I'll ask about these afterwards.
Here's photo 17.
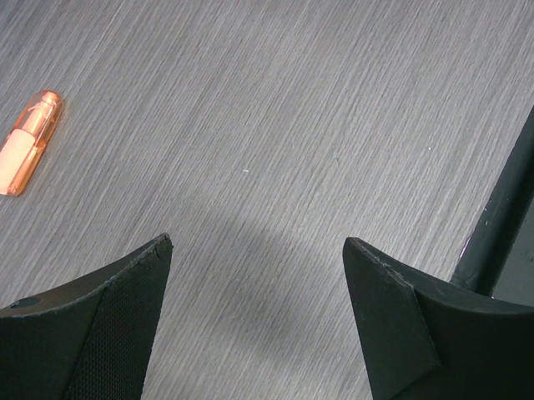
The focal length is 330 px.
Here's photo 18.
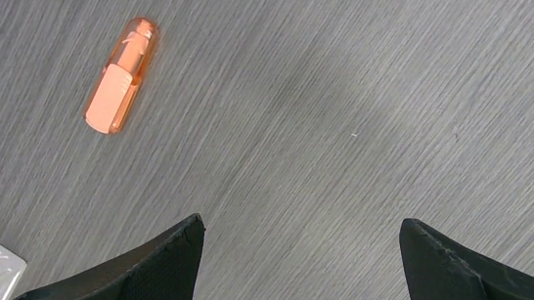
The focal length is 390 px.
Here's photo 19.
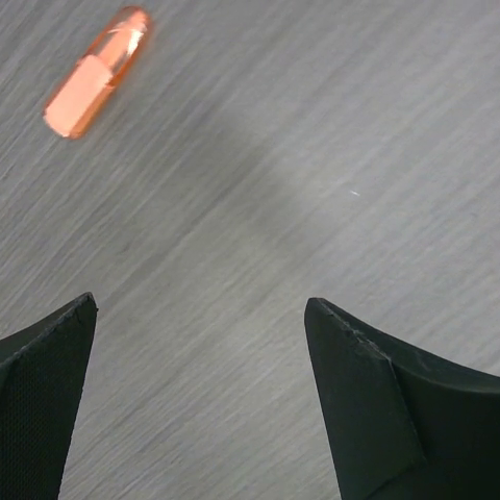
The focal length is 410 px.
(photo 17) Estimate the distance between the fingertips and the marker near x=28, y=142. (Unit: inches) It measures 8.1 inches.
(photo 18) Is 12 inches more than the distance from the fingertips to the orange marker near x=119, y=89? yes
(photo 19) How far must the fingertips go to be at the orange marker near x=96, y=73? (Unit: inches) That's about 6.4 inches.
